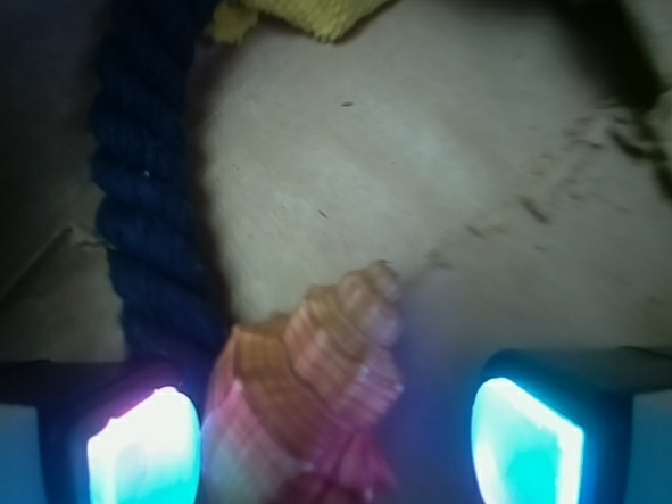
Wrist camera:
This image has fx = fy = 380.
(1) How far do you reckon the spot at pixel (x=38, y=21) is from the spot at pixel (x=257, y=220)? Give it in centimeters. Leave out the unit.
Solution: 6.5
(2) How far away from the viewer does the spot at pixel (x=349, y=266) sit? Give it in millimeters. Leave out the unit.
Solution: 84
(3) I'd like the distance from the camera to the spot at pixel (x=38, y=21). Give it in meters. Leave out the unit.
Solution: 0.071
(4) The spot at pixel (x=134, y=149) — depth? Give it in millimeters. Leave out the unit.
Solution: 73
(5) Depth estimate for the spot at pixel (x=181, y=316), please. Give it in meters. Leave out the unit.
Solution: 0.074
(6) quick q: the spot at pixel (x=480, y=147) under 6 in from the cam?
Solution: Yes.
